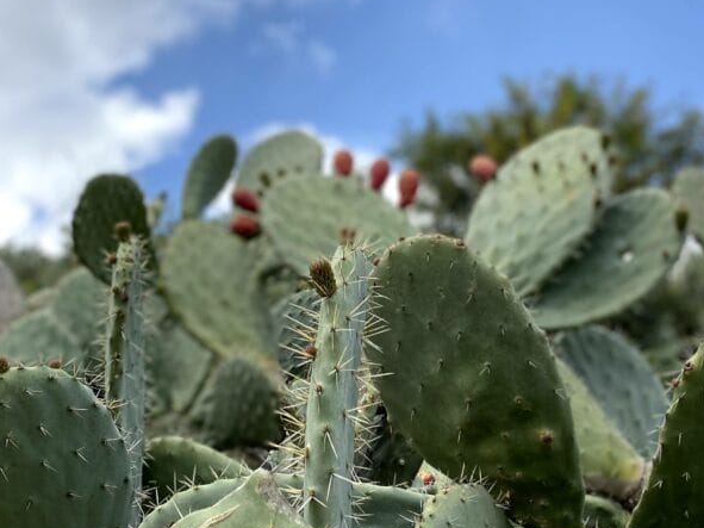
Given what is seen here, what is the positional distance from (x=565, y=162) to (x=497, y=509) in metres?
1.81

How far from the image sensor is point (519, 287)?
2791 mm

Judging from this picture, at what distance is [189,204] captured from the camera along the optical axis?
4.63m

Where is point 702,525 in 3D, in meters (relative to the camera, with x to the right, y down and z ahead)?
(0.43, 0.32, 1.32)

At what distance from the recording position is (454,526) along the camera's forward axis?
1160 millimetres

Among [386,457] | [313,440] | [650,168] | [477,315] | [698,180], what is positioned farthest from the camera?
[650,168]

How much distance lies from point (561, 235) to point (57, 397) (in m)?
1.87

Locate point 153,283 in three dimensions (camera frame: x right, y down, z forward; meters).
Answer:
(-0.59, 0.06, 3.18)

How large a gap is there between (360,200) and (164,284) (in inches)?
27.2

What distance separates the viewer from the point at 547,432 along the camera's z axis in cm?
132

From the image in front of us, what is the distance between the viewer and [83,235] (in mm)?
2413

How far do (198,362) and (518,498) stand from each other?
263 centimetres

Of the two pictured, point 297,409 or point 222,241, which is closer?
point 297,409

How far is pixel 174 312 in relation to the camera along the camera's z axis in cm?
332

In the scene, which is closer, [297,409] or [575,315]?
[297,409]

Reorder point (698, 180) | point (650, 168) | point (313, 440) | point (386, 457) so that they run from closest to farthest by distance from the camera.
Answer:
1. point (313, 440)
2. point (386, 457)
3. point (698, 180)
4. point (650, 168)

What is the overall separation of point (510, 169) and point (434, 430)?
185cm

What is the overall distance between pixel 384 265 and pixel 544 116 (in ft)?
49.6

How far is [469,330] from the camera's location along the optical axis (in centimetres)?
133

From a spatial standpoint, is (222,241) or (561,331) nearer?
(561,331)

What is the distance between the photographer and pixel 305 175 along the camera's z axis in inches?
122

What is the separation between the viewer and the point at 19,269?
11550 millimetres

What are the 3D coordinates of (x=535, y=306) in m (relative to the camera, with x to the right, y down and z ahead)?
(0.49, 0.11, 2.84)
